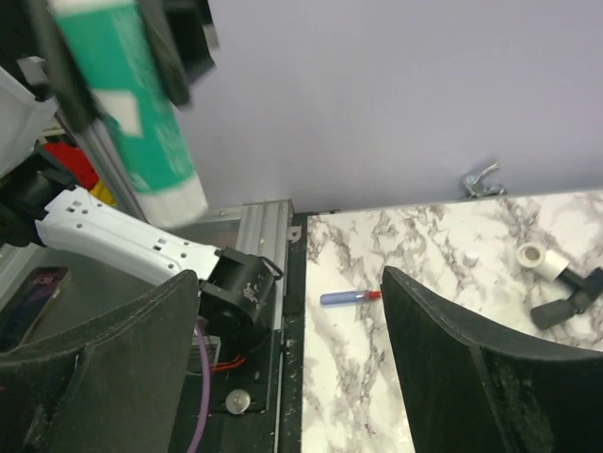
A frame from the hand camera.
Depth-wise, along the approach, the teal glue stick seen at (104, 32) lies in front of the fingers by 0.5 centimetres.
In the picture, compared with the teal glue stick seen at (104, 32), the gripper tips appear lower.
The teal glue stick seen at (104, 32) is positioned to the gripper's left.
